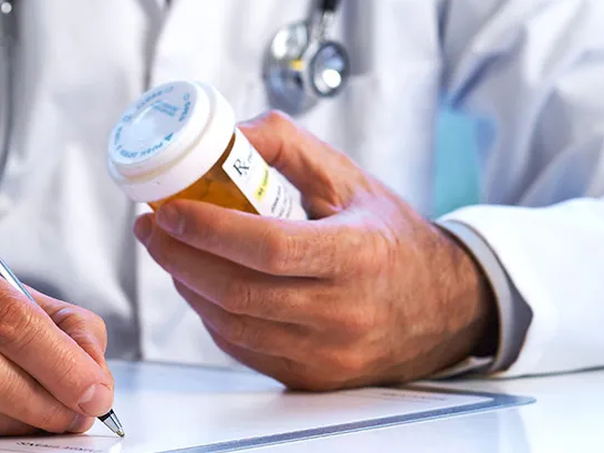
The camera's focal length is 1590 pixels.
From the viewpoint, the stethoscope chest piece located at <304, 65> is farther than the medicine bottle held in hand located at <194, 155> by approximately 23.9 centimetres.
The vector from the medicine bottle held in hand located at <194, 155> to the stethoscope chest piece located at <304, 65> has a length of 25.0 centimetres.
The depth of the spot at pixel <10, 94> is 76.5 centimetres.
The spot at pixel <23, 326> lies at roughly 47.3 centimetres from the camera.
